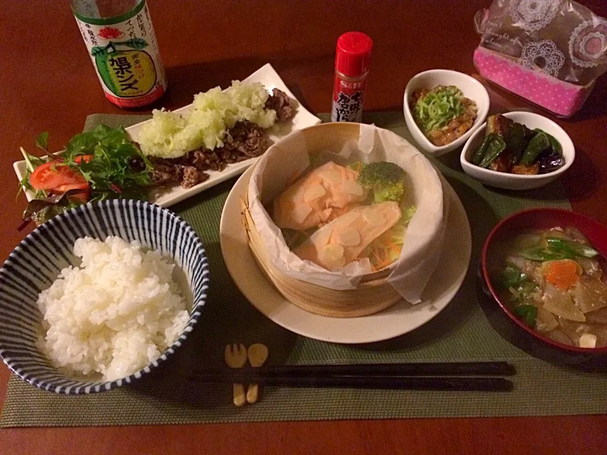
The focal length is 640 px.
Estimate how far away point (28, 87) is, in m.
0.638
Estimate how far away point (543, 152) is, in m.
0.555
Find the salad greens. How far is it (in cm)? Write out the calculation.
Position in the image: (94, 166)
Edges: (18, 191), (145, 156)
Span in pixels = √((145 - 18)² + (191 - 156)²) = 132 px
Real span ≈ 11.1 cm
Distance = focal length · real span / span in pixels = 640 · 11.1 / 132 = 53.8 cm
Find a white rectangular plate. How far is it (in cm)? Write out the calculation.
Position in the image: (230, 169)
Edges: (28, 200), (308, 111)
Span in pixels = √((308 - 28)² + (200 - 111)²) = 294 px
Real span ≈ 27.1 cm
Distance = focal length · real span / span in pixels = 640 · 27.1 / 294 = 59.0 cm
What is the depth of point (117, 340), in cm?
44.3
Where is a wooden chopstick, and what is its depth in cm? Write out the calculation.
Position in the image: (378, 369)
Edges: (193, 371), (512, 369)
Span in pixels = √((512 - 193)² + (371 - 369)²) = 319 px
Real span ≈ 22.8 cm
Distance = focal length · real span / span in pixels = 640 · 22.8 / 319 = 45.7 cm
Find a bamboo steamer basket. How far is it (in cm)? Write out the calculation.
Position in the image: (312, 293)
Edges: (303, 130), (335, 316)
Span in pixels = √((335 - 303)² + (316 - 130)²) = 189 px
Real span ≈ 13.7 cm
Distance = focal length · real span / span in pixels = 640 · 13.7 / 189 = 46.4 cm
